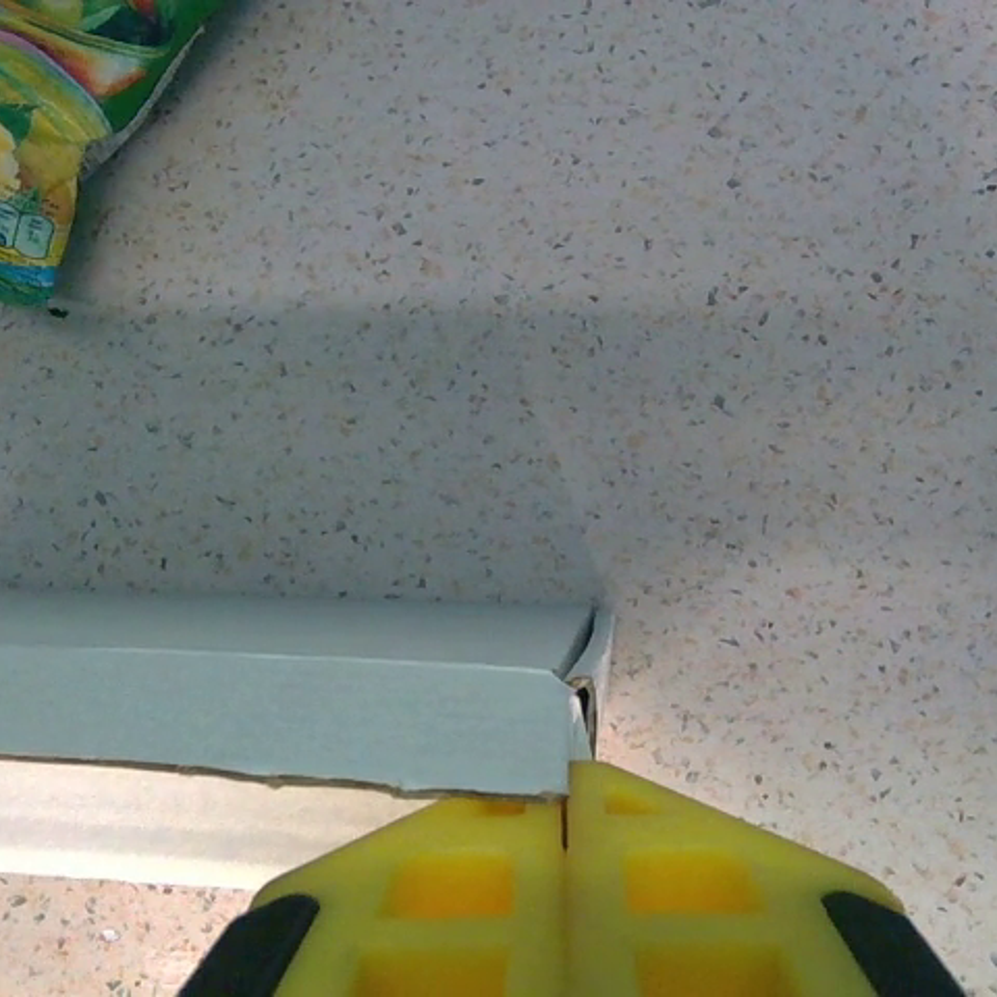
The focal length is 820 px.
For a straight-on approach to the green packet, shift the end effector 153 millimetres to the left and 76 millimetres up.
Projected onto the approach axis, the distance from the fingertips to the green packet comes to 183 millimetres.
